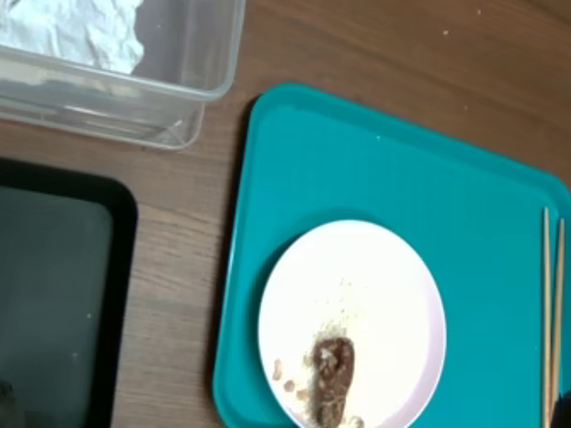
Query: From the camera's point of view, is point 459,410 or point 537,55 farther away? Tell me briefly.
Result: Point 537,55.
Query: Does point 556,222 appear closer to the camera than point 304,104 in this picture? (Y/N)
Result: N
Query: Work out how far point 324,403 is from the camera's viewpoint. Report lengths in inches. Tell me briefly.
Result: 17.3 inches.
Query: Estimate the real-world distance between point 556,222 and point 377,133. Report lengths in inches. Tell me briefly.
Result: 10.1 inches
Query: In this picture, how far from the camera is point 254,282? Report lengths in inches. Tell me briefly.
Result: 17.7 inches, roughly.
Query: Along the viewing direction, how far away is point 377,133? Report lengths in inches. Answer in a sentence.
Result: The depth is 21.2 inches.
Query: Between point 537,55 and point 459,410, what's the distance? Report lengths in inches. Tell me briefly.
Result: Around 17.3 inches.
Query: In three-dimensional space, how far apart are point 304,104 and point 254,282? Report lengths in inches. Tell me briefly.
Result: Roughly 6.6 inches in a straight line.
